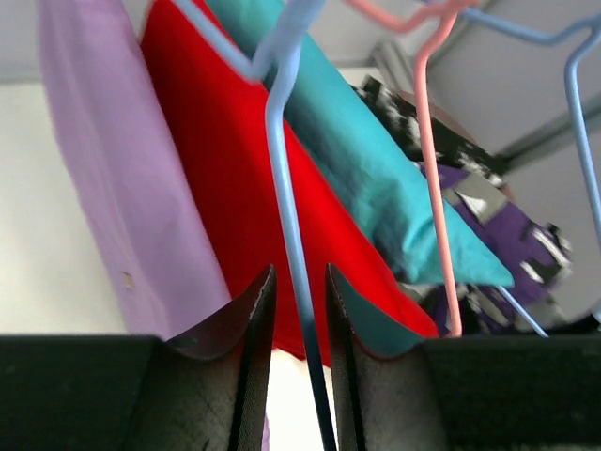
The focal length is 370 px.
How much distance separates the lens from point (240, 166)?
0.23 metres

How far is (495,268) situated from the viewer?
0.765 feet

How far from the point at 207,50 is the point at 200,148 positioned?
6.1 centimetres

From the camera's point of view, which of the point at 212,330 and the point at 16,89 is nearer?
the point at 212,330

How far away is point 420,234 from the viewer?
239 mm

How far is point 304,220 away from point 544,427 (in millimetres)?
186

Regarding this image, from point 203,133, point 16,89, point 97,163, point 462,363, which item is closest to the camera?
point 462,363

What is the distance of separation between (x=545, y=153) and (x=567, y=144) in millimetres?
28

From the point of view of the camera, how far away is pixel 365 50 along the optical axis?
0.69 meters

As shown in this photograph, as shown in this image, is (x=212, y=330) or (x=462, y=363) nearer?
(x=462, y=363)

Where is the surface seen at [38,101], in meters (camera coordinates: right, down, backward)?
(-0.333, -0.159, -0.456)

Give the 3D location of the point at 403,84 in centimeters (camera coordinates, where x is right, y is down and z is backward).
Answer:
(18.0, -26.1, -66.1)

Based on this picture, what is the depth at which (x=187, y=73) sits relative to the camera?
0.22m

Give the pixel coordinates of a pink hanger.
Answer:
(433, 187)

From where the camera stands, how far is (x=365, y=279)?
216 mm

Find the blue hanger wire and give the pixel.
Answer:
(285, 169)

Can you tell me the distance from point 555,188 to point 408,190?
506mm

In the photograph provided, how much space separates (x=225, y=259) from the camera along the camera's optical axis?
0.958ft

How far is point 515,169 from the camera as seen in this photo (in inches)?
20.95
